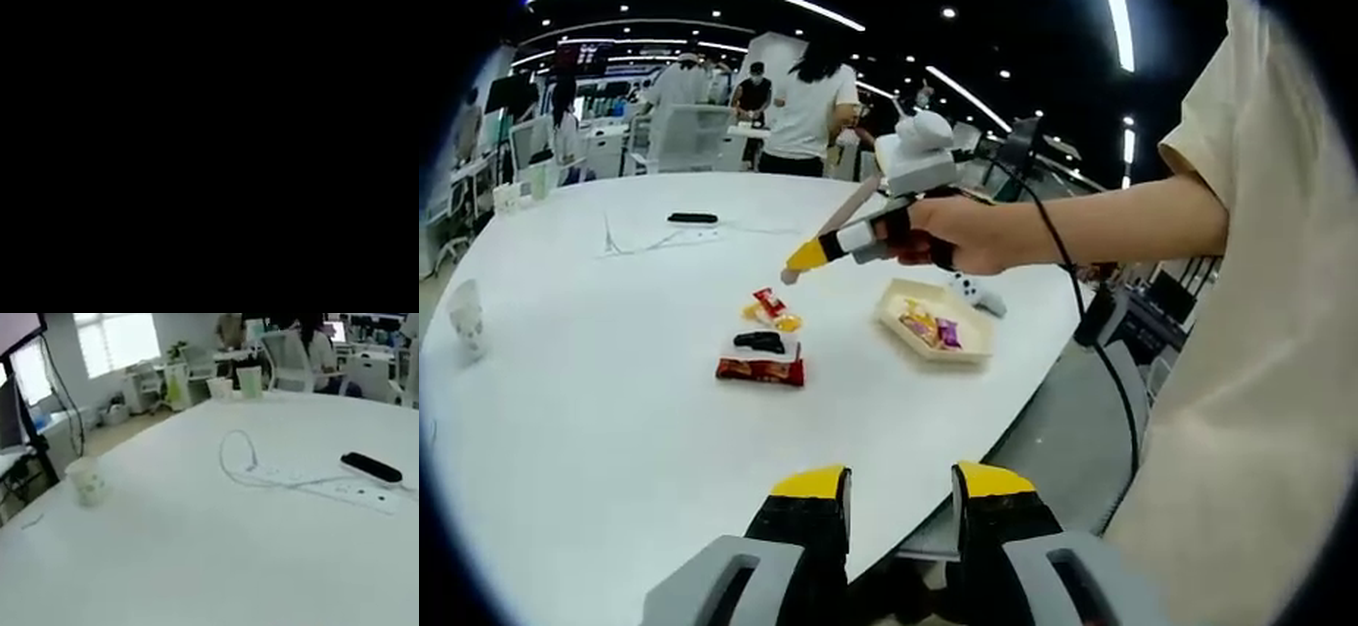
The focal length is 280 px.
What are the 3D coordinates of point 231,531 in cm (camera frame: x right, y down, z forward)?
(2.9, 8.1, 36.0)

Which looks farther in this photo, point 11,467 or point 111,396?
point 111,396

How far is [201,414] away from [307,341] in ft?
4.399

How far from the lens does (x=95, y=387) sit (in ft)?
14.830

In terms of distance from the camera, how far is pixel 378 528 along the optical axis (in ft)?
0.991

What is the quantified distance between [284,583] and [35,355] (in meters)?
5.042

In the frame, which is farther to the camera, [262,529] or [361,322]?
[361,322]

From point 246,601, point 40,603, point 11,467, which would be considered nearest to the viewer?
point 246,601

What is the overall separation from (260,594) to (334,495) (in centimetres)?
20.4

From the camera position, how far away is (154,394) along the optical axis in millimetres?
4550

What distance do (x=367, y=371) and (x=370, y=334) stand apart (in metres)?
3.578

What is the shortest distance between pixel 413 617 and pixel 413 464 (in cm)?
34.3

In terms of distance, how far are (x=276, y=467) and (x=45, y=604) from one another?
43.5 cm

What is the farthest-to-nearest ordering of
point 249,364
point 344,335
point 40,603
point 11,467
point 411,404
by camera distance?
point 344,335, point 411,404, point 249,364, point 11,467, point 40,603

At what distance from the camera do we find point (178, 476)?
0.541 m

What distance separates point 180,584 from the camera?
0.965 feet

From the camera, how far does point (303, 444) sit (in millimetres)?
560

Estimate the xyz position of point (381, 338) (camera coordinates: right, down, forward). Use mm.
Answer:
(3274, -2915, 4428)

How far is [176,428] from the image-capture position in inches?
32.74

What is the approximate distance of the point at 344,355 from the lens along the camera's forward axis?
2345mm

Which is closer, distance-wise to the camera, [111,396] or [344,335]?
[344,335]

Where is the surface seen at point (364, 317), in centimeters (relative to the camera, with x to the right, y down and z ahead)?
(293.4, -335.3, 445.3)

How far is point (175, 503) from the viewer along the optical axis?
45.3cm
